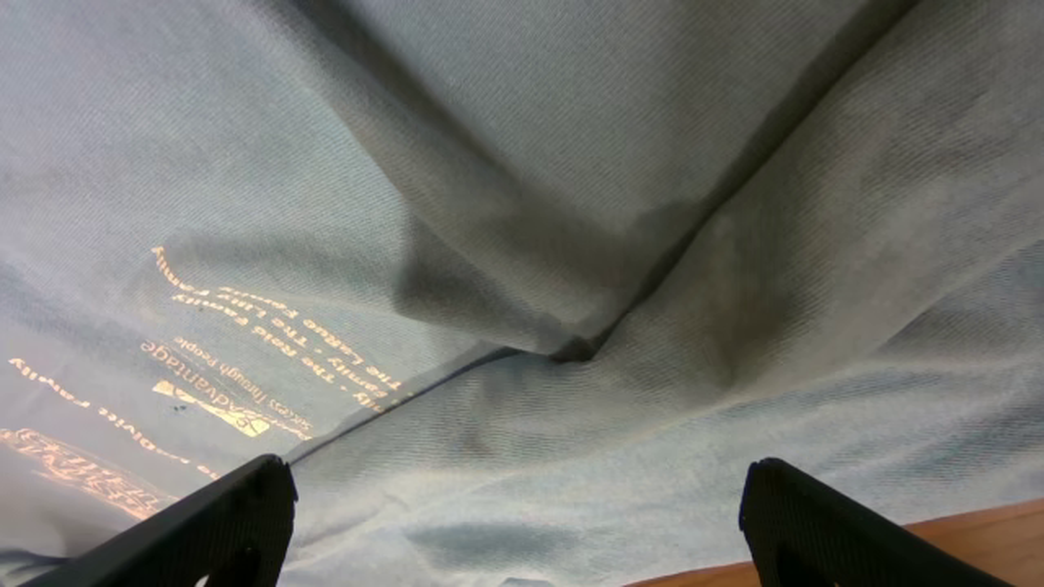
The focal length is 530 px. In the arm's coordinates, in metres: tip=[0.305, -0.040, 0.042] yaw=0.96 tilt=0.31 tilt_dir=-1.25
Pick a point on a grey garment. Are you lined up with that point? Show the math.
Grey garment: pixel (654, 222)
Where the gripper would land: (552, 321)
Error right in the picture ≈ 0.020 m
Error up in the picture ≈ 0.027 m
Picture right, in the arm's axes = (cos(yaw), sin(yaw)) = (cos(0.96), sin(0.96)) = (0.574, 0.819)
Picture up, in the arm's axes = (-sin(yaw), cos(yaw)) = (-0.819, 0.574)
Move = error right × picture right + error up × picture up = 0.020 × (0.574, 0.819) + 0.027 × (-0.819, 0.574) = (-0.011, 0.032) m
New position = tip + move = (0.305, -0.040) + (-0.011, 0.032) = (0.294, -0.008) m
Distance to move = √((-0.011)² + 0.032²) = 0.034 m
Lined up (within 0.02 m)? 0.034 ≥ 0.02, so no
